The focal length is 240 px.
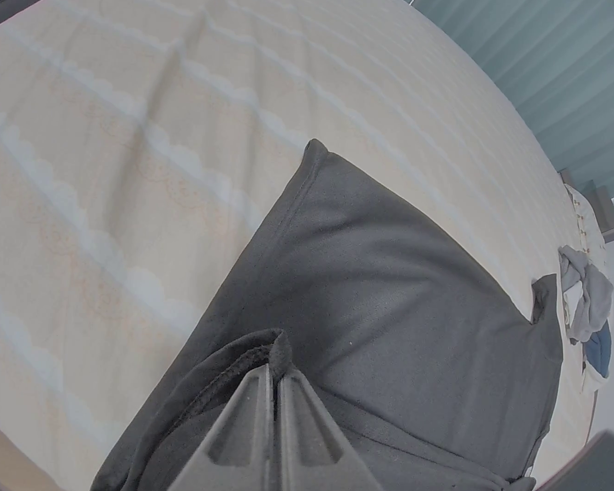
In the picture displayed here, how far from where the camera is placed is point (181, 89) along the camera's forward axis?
0.152 metres

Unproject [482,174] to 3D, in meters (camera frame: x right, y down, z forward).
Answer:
(0.271, -0.107, 0.320)

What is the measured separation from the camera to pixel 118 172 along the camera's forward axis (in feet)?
0.377

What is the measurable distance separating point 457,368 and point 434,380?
0.115 feet

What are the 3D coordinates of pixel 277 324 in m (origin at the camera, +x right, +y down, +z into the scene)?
(-0.016, 0.045, 0.129)

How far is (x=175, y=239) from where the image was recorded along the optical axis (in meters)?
0.124

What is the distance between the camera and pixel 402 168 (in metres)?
0.228

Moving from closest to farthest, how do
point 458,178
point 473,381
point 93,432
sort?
point 93,432 < point 473,381 < point 458,178

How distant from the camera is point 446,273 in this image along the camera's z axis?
202 mm

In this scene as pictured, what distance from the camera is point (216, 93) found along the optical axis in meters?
0.164

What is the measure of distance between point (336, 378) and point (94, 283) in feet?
0.490

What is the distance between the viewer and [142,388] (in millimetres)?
94

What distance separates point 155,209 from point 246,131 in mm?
88

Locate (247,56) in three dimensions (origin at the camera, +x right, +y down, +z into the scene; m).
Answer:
(-0.052, -0.184, 0.191)

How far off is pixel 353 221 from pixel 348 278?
41mm

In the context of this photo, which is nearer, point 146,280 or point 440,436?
point 146,280

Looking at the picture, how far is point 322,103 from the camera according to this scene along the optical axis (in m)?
0.209

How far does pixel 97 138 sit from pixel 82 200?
4.8cm

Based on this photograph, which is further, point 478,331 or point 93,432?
point 478,331

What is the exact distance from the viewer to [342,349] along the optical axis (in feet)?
0.468

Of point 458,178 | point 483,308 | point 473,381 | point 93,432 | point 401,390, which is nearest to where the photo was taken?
point 93,432

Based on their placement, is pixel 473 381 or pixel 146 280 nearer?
pixel 146 280

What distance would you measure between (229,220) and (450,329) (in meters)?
0.202
